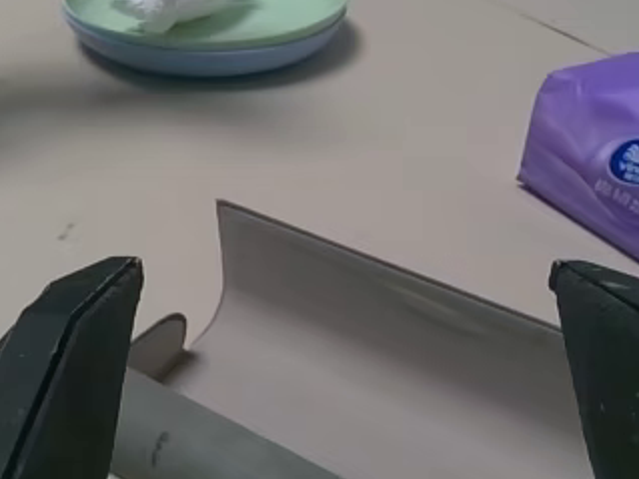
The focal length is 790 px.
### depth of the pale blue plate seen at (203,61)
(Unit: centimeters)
45.8 cm

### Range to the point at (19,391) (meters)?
0.086 m

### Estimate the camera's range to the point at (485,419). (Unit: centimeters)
27.4 cm

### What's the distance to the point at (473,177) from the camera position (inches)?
16.2 in

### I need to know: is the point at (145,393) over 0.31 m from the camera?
no

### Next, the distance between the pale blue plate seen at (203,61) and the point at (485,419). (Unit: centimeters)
27.7 cm

